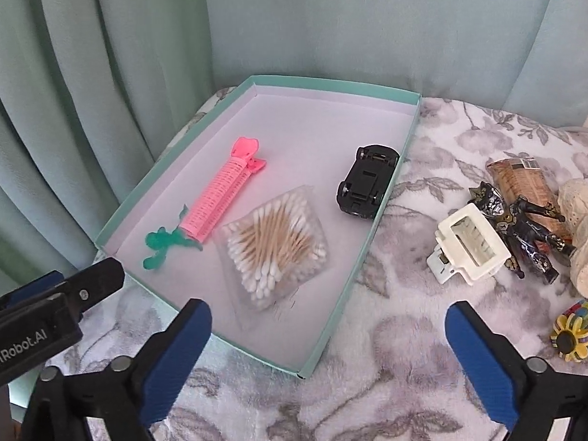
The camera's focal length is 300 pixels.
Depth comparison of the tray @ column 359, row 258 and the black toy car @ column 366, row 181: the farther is the black toy car.
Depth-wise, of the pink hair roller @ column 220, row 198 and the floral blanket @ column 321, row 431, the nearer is the floral blanket.
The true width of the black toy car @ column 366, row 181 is 3cm.
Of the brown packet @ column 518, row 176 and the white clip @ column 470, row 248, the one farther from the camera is the brown packet.
